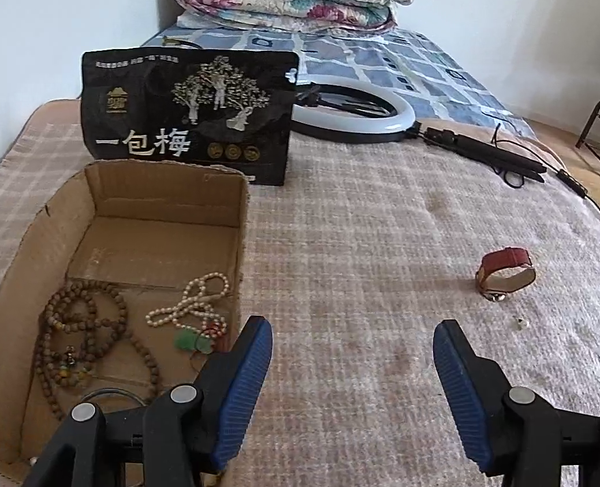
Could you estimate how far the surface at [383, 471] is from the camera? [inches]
7.6 in

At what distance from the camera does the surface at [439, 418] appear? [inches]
8.7 in

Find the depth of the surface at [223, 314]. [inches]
10.3 in

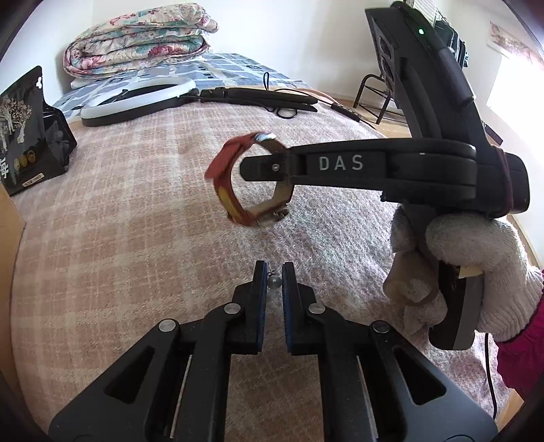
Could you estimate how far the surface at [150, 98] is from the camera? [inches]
9.9 in

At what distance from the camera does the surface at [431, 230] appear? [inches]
2.7 in

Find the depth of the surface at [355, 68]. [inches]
60.6 in

